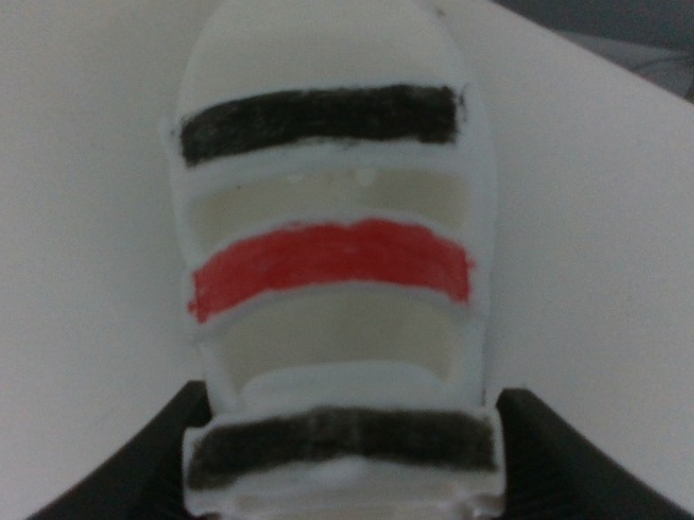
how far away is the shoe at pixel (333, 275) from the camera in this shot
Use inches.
From where the picture was taken, the shoe at pixel (333, 275) is about 3.7in away.
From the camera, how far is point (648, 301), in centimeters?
The range from the camera to point (648, 301) is 13.5cm.
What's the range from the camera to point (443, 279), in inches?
The range from the camera to point (443, 279) is 3.8in.
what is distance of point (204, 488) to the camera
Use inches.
The camera is separated from point (204, 488) by 3.4in.
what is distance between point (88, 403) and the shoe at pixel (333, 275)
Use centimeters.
The distance of point (88, 403) from the shoe at pixel (333, 275) is about 8.4cm.
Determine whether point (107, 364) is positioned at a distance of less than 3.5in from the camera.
no
